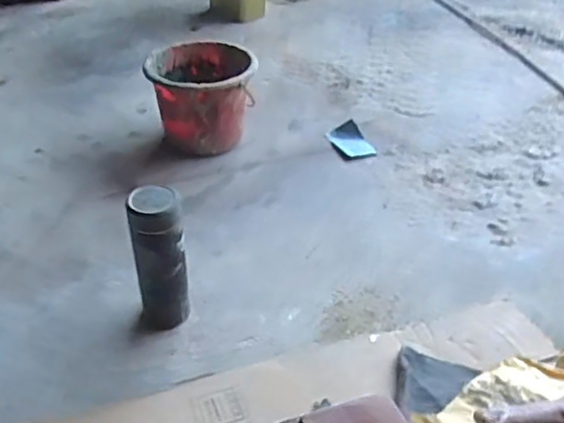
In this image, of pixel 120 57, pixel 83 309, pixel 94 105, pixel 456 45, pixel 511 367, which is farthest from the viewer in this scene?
pixel 456 45

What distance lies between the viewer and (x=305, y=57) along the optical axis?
1549 mm

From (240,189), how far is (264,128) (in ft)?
0.631

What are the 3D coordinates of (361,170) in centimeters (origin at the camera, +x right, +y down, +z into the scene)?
(15.1, -7.9, 116.4)

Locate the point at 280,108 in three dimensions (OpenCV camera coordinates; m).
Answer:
(-0.005, -0.226, 1.326)

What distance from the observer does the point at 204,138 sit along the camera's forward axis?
3.727 feet

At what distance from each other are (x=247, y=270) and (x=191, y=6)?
105.0cm

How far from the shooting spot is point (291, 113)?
4.305ft

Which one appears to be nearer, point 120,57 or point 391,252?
point 391,252

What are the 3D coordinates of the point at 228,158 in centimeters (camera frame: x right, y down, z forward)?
(-10.5, -10.4, 117.4)

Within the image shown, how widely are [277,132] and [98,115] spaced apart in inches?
15.19

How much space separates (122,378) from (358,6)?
135.2cm

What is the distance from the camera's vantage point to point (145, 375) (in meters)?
0.787

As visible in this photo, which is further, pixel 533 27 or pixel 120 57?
pixel 533 27

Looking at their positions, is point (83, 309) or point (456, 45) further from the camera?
point (456, 45)

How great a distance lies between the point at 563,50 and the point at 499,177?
2.106ft

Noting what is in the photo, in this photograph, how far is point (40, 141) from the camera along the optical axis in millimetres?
1174

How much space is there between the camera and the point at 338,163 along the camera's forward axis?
46.33 inches

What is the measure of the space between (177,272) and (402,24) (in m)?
1.191

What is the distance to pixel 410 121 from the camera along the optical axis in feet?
4.272

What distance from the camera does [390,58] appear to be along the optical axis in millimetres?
1543

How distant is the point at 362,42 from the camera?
160.4cm

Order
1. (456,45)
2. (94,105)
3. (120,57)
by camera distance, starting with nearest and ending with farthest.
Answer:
1. (94,105)
2. (120,57)
3. (456,45)
